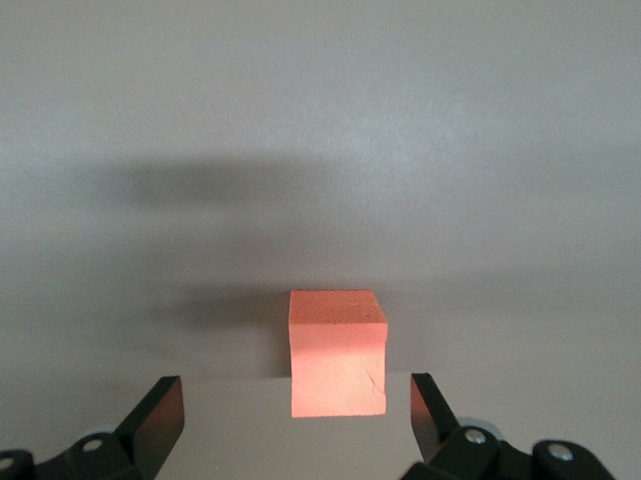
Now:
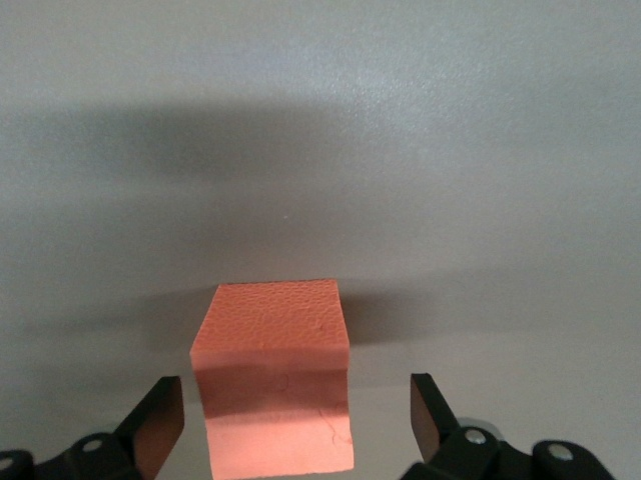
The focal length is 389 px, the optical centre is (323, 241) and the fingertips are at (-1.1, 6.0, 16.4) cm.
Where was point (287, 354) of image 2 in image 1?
[347, 328]
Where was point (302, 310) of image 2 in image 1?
[353, 306]
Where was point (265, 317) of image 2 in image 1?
[330, 309]
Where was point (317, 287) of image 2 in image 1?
[360, 294]
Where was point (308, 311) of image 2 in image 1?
[357, 306]
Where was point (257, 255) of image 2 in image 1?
[318, 270]
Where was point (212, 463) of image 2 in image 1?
[293, 402]
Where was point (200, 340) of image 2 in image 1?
[292, 318]
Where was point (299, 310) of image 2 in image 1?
[351, 306]
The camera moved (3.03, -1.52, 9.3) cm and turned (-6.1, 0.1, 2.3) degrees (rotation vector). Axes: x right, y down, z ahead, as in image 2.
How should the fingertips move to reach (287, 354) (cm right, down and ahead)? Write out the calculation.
Match in image 1: (347, 328)
Lens distortion: small
Corrected for the turn = (347, 328) rotated by (6.1, -0.1, -2.3) degrees = (348, 284)
Shift in y = 284 - 354 = -70 px
Pixels from centre = 284 - 241 = 43 px
Depth = (focal length × move down - pixels from centre × move ahead) / shift = (389 × (-1.52) - 43 × 9.3) / (-70) = (-591.28 - 399.9) / (-70) = -991.18 / (-70) = 14.2 cm
Right of the camera = (x - centre x) × depth / focal length = (287 - 323) × 14.2 / 389 = -1.3 cm
Down from the camera = (y - centre y) × depth / focal length = (354 - 241) × 14.2 / 389 = 4.1 cm
Offset = (right, down, depth) - fingertips = (-1.3, 4.1, 14.2) - (-1.1, 6.0, 16.4) = (-0.2, -1.9, -2.2) cm
Between the fingers? no
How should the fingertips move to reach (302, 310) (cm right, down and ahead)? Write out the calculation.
Match in image 1: (353, 306)
Lens distortion: small
Corrected for the turn = (353, 306) rotated by (6.1, -0.1, -2.3) degrees = (354, 263)
Shift in x = 354 - 302 = 52 px
Pixels from centre = 354 - 323 = 31 px
Depth = (focal length × move right - pixels from centre × move ahead) / shift = (389 × 3.03 - 31 × 9.3) / 52 = (1178.67 - 288.3) / 52 = 890.37 / 52 = 17.1 cm
Right of the camera = (x - centre x) × depth / focal length = (302 - 323) × 17.1 / 389 = -0.9 cm
Down from the camera = (y - centre y) × depth / focal length = (310 - 241) × 17.1 / 389 = 3.0 cm
Offset = (right, down, depth) - fingertips = (-0.9, 3.0, 17.1) - (-1.1, 6.0, 16.4) = (0.2, -3.0, 0.7) cm
Between the fingers? no
